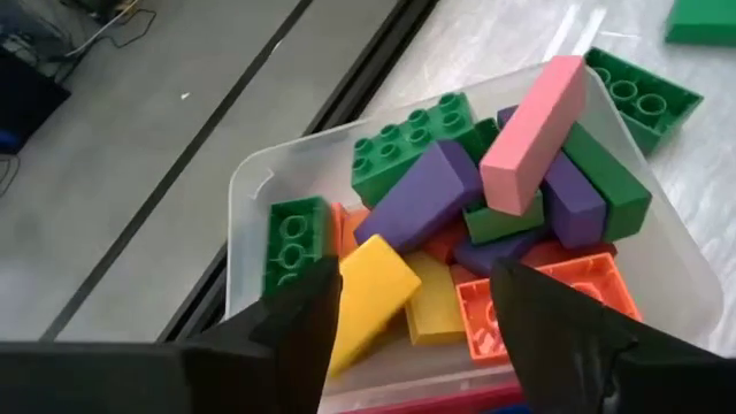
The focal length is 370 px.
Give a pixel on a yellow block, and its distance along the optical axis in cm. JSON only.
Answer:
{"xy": [374, 298], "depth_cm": 14.9}

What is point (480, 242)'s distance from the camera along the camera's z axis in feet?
0.544

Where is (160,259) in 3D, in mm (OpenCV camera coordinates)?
(-806, 184, 1414)

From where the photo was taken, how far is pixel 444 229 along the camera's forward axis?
0.178m

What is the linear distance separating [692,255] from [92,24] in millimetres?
3033

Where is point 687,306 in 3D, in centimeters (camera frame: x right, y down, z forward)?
(15.0, 4.5, 17.5)

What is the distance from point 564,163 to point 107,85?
2.500 metres

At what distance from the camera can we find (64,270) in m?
1.545

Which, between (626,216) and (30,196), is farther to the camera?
(30,196)

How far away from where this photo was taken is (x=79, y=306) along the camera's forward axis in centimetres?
144.0

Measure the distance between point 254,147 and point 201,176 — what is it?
25.6cm

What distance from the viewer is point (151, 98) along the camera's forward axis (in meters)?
1.851

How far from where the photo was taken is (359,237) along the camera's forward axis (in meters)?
0.191

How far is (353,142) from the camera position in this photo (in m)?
0.199

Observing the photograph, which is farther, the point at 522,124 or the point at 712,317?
the point at 712,317

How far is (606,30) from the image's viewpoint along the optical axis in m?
0.248

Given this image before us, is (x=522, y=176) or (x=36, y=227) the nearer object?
(x=522, y=176)

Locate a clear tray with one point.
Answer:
(247, 199)

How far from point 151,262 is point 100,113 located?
1.046m
